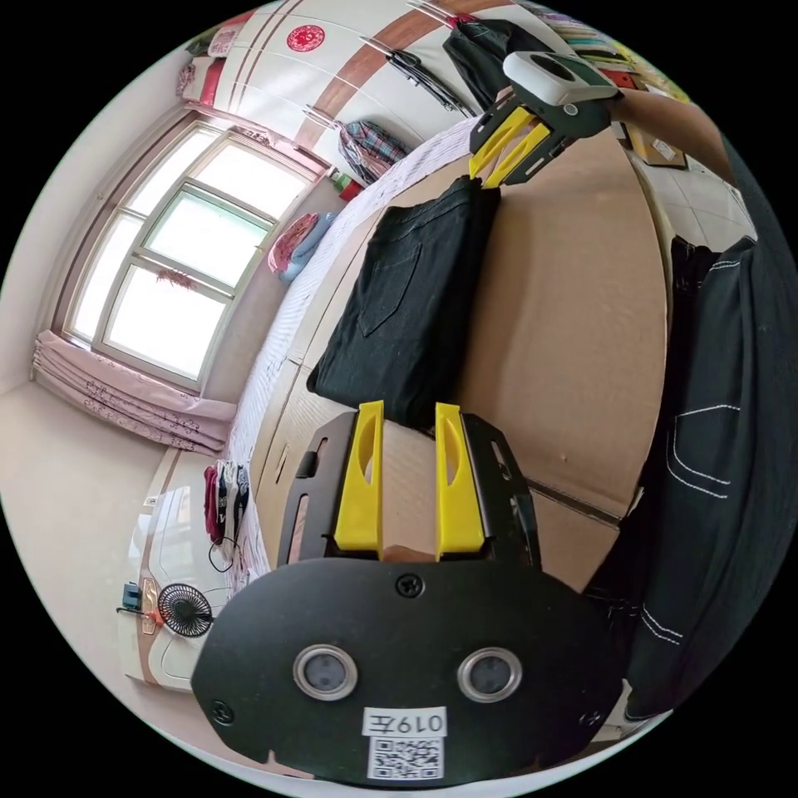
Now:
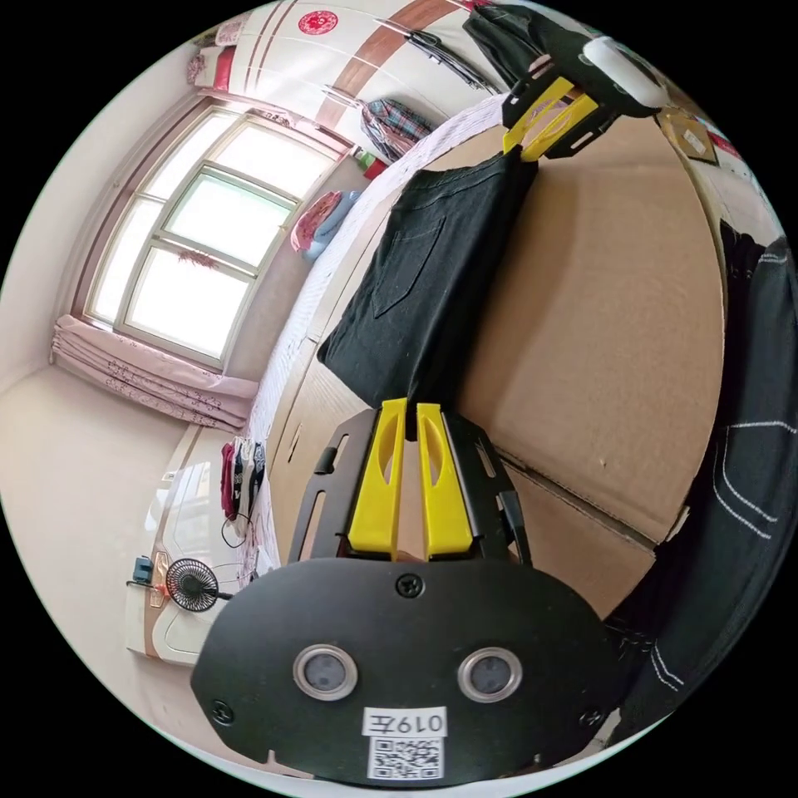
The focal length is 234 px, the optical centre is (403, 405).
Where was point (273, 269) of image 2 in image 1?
[251, 290]
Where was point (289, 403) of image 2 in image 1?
[273, 425]
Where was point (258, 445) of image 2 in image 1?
[241, 468]
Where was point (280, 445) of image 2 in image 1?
[266, 466]
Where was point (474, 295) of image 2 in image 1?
[450, 324]
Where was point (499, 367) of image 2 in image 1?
[474, 385]
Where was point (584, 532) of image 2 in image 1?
[554, 514]
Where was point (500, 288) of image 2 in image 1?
[472, 317]
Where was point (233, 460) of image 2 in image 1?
[216, 484]
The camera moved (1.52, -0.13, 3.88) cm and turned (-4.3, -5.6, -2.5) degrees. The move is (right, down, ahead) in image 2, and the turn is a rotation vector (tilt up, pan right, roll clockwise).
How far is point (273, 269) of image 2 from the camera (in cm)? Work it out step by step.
Same point in image 1: (251, 290)
Lens distortion: too large to triangulate
Estimated depth: about 236.3 cm
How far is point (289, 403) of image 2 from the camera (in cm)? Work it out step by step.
Same point in image 1: (273, 425)
Lens distortion: too large to triangulate
Estimated depth: about 93.2 cm
